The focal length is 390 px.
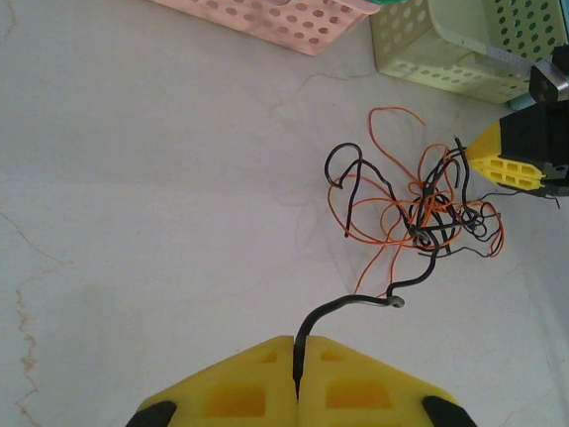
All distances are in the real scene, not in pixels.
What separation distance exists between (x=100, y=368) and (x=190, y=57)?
223mm

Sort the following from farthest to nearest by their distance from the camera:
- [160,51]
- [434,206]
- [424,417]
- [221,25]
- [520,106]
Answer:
[520,106], [434,206], [221,25], [160,51], [424,417]

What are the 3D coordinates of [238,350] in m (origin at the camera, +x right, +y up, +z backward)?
(-0.031, -0.094, -0.268)

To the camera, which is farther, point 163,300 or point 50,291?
point 163,300

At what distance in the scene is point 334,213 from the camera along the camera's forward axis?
12.85 inches

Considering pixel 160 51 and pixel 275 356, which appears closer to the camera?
pixel 275 356

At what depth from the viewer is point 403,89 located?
1.297 ft

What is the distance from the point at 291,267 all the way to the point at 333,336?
63 mm

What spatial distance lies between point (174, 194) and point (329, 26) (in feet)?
0.58

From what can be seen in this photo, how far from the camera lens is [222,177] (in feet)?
0.95

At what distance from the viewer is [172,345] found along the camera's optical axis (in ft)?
0.82

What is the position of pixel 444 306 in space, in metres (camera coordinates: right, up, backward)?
(0.150, -0.087, -0.359)

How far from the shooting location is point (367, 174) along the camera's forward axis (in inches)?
13.80

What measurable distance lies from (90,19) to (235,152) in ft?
0.44

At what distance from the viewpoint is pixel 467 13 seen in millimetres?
471

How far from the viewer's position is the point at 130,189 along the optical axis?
258 millimetres

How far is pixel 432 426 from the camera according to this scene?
0.06m

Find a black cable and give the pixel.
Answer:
(351, 299)
